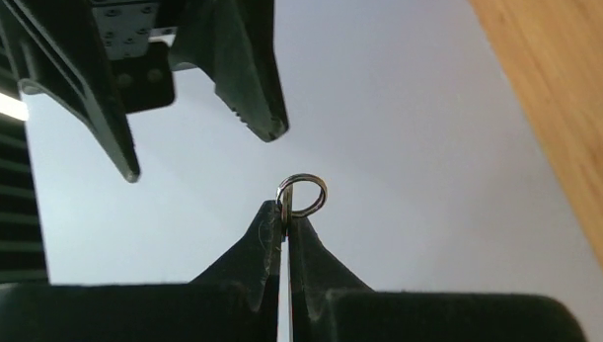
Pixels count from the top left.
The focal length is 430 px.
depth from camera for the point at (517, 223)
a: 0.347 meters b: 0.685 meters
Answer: b
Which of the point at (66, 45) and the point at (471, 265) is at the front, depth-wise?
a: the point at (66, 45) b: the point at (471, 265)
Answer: a
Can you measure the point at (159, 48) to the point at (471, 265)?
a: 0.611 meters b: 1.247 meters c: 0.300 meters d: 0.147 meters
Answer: a
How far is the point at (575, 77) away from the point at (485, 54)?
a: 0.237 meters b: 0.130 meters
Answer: a
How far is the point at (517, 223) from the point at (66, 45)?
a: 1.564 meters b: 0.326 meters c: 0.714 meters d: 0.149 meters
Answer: c
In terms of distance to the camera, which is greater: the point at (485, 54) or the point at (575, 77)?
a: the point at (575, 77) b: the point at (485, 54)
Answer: b
